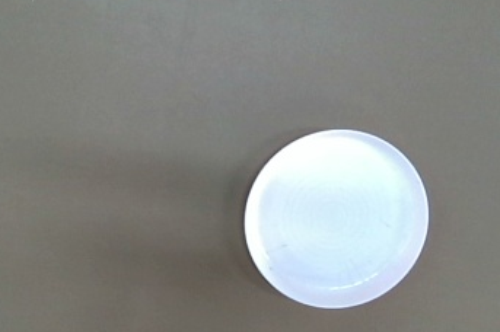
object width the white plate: 186 mm.
